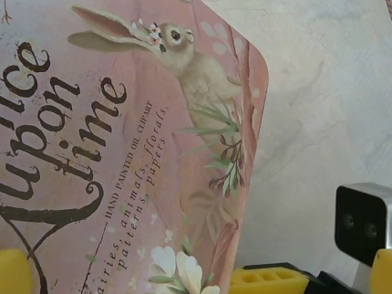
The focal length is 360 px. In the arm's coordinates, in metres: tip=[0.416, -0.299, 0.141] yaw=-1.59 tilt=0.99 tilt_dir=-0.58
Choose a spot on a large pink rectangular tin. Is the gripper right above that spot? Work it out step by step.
Large pink rectangular tin: pixel (94, 142)
Where the gripper would land: (134, 266)
Error right in the image ≈ -0.018 m
Error up in the image ≈ 0.040 m
Image right, in the arm's axes = (cos(yaw), sin(yaw)) = (cos(-1.59), sin(-1.59)) = (-0.019, -1.000)
Image up, in the arm's axes = (-sin(yaw), cos(yaw)) = (1.000, -0.019)
Move = error right × image right + error up × image up = -0.018 × (-0.019, -1.000) + 0.040 × (1.000, -0.019) = (0.040, 0.017) m
Goal = tip + move = (0.416, -0.299) + (0.040, 0.017) = (0.456, -0.282) m
Distance to move = √(0.040² + 0.017²) = 0.043 m
Lined up (within 0.02 m)? 0.043 ≥ 0.02, so no
